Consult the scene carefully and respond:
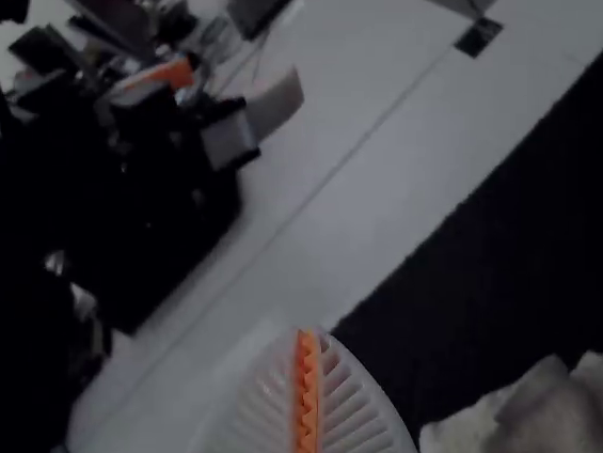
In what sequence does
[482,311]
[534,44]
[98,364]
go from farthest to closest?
[98,364]
[534,44]
[482,311]

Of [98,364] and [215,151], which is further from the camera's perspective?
[98,364]

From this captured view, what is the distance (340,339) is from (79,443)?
53.4 centimetres

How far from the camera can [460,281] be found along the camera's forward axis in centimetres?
38.6

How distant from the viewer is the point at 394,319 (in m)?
0.42

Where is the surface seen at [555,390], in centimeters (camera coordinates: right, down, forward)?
(11.6, 7.4, 23.6)

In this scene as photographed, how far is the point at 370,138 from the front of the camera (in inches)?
23.69

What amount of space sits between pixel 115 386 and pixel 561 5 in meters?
0.73

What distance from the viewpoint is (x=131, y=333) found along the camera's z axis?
0.81m

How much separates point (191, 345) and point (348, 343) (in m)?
0.28

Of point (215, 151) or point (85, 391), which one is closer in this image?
point (215, 151)

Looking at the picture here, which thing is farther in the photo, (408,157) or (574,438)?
(408,157)

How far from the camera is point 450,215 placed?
426 millimetres

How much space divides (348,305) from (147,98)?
0.34 metres

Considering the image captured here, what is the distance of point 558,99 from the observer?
1.291ft

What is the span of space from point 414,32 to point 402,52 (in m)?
0.03

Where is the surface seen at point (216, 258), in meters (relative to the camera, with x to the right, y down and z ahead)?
(-0.106, 0.039, 0.729)

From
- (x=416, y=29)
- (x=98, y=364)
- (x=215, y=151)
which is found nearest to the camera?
(x=215, y=151)

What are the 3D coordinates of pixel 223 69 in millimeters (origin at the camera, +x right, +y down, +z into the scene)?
(-161, -326, 1183)

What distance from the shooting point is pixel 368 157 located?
58.5 centimetres

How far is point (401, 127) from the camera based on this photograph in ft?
1.86

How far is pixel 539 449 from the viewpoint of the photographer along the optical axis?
226mm

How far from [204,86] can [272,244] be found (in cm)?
68.9
